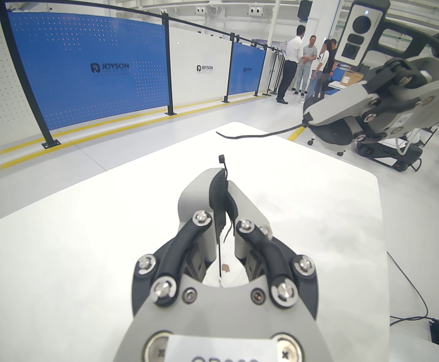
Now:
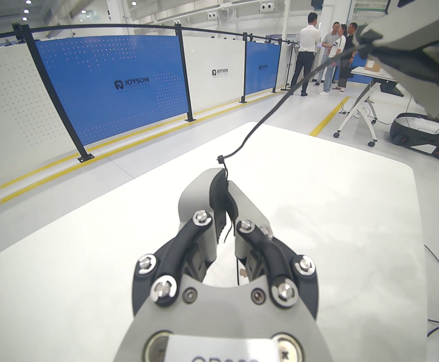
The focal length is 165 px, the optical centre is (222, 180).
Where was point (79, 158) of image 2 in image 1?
[44, 144]
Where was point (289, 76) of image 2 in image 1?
[271, 82]
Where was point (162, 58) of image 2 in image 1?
[145, 46]
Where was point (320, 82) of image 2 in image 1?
[299, 91]
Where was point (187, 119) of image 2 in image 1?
[167, 112]
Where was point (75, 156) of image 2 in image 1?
[39, 141]
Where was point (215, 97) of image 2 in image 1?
[198, 93]
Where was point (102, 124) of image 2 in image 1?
[72, 108]
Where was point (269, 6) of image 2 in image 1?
[258, 10]
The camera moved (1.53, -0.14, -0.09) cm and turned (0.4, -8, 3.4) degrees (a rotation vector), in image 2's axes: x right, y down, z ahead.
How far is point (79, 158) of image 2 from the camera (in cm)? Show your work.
In image 1: (44, 144)
Lens distortion: too large to triangulate
Depth by eye: about 163.1 cm
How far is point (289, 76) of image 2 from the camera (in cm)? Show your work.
In image 1: (271, 82)
Lens distortion: small
Without the rotation = (271, 82) rotated by (-0.4, 8, -3.4) degrees = (291, 75)
Shift in x = 291 - 289 = 2 px, too small to triangulate
Depth by eye: about 437.7 cm
